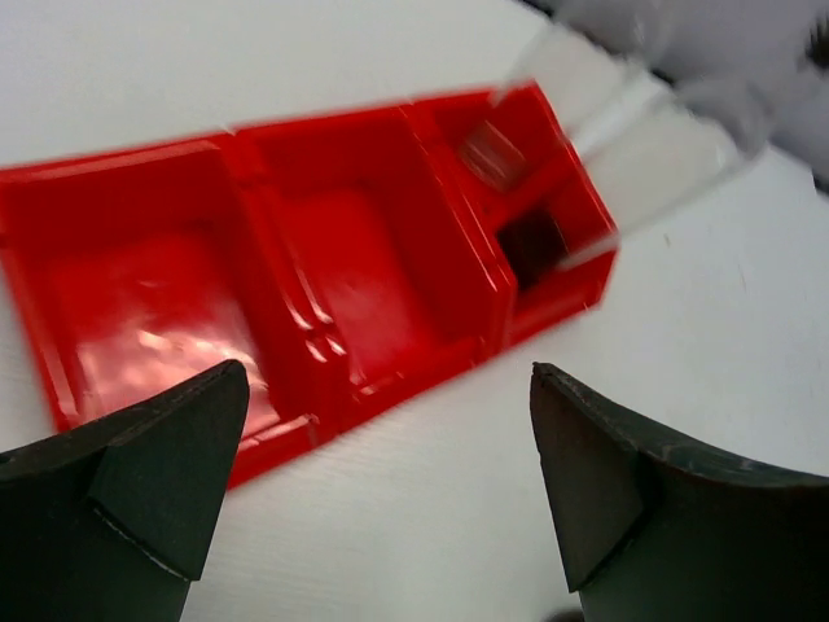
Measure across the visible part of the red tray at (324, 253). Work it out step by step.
Actual span ≈ 18.1 cm
Opposite edges: (285, 122), (341, 432)
Apparent span = √((341 - 285)² + (432 - 122)²) = 315 px
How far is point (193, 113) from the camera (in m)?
0.354
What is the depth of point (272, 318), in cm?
29.0
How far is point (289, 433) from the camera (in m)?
0.274
